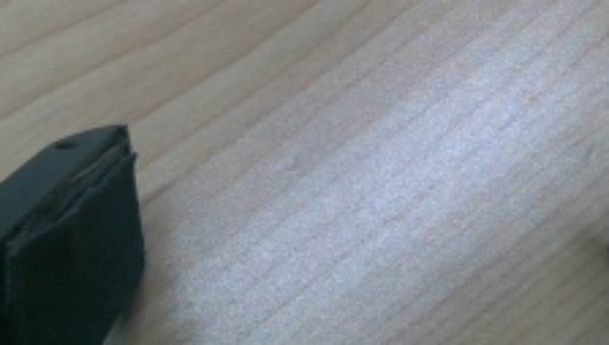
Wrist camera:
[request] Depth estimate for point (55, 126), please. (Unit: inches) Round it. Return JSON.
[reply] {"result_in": 4}
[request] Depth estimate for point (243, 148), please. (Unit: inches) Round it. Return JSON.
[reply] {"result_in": 4}
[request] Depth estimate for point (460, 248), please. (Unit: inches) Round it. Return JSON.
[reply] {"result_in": 4}
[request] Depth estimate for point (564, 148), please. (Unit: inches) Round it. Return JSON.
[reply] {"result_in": 4}
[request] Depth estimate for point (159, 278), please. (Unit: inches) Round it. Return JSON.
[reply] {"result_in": 4}
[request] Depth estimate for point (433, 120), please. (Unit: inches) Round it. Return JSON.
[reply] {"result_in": 4}
